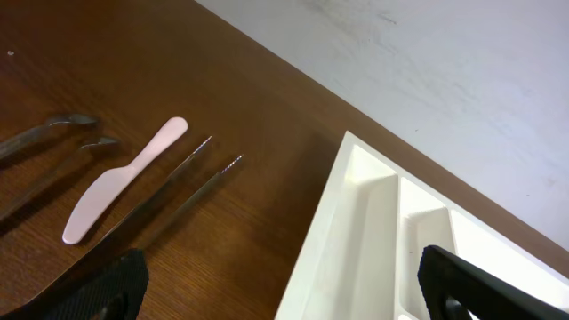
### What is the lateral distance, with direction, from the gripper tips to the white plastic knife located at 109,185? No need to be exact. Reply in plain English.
147 millimeters left, more or less.

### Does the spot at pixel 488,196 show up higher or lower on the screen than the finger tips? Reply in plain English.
The spot at pixel 488,196 is higher in the picture.

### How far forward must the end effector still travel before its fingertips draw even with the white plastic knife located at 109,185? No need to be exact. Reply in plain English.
Approx. 136 millimeters.

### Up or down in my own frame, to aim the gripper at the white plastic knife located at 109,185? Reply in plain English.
It's down.

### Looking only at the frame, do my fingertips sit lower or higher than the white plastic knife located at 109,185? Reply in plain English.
The fingertips are lower in the frame.

